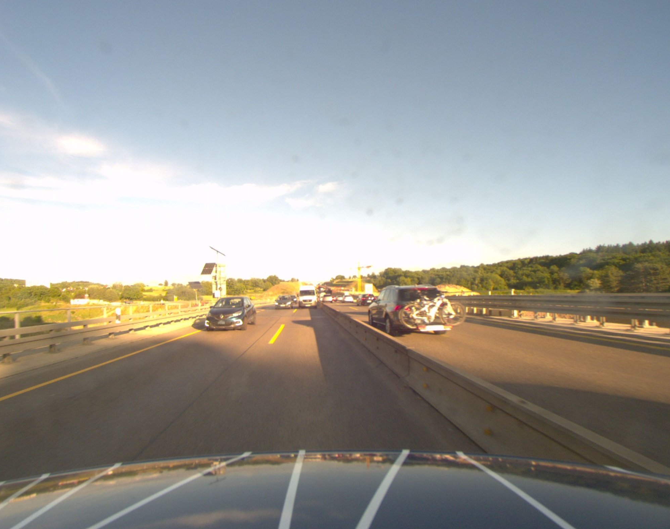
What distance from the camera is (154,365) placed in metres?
7.07

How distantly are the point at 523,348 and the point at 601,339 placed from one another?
327 cm

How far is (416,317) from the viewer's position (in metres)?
8.23

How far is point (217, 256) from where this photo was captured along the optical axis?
28.8 metres

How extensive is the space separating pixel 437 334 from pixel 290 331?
25.5 feet

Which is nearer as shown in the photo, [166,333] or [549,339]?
[549,339]

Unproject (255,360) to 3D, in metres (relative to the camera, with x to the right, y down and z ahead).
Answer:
(-2.11, 2.48, 7.58)

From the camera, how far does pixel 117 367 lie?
692 cm

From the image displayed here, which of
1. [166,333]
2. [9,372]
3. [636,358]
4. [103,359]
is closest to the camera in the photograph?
[9,372]

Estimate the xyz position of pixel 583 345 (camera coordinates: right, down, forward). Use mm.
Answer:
(6696, 2257, 9014)

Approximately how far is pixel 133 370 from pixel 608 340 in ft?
43.2

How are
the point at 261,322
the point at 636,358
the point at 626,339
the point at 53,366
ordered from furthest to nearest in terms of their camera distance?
the point at 261,322 → the point at 626,339 → the point at 636,358 → the point at 53,366

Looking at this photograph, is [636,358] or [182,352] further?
[182,352]

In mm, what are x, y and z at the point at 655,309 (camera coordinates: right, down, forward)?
(8989, 1345, 9707)

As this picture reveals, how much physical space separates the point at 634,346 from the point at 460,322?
5178 mm

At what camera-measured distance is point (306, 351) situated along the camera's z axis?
8664 millimetres

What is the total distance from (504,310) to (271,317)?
14455 mm

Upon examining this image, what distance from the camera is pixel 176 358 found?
785cm

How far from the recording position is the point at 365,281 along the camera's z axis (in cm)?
5410

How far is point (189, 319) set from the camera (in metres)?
19.6

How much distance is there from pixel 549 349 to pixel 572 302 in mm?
4867

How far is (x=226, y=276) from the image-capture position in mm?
29410

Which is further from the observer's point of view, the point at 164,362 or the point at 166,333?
the point at 166,333
